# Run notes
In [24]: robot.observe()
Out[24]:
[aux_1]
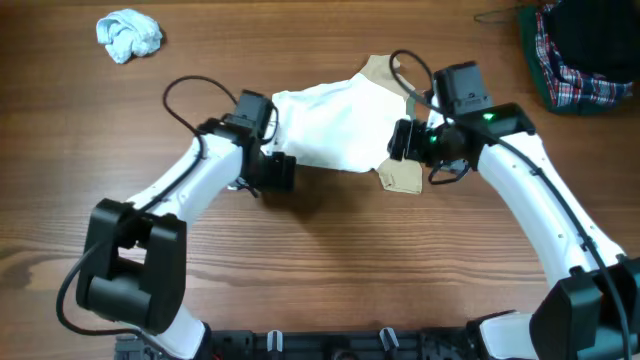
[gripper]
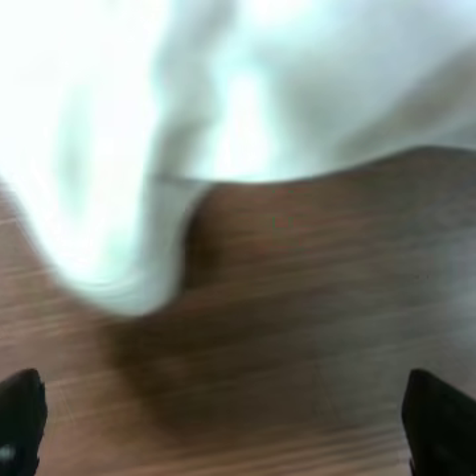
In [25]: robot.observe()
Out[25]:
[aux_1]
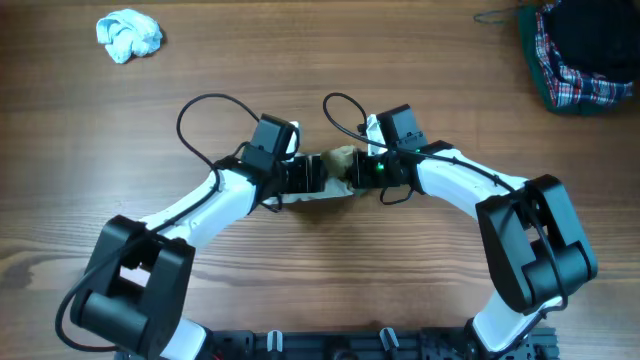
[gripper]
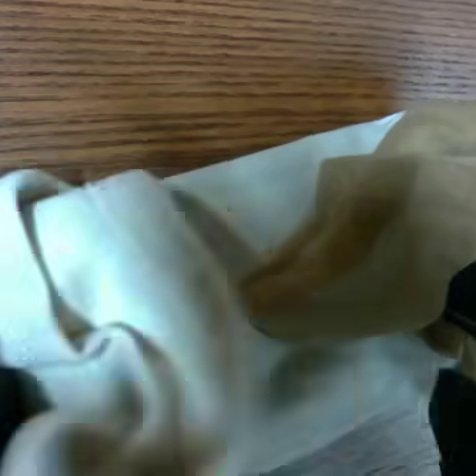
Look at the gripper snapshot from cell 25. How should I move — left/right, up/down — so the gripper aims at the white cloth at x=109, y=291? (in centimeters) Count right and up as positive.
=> (-2.8, 1.5)
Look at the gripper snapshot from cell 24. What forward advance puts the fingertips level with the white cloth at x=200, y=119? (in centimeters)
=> 3.8
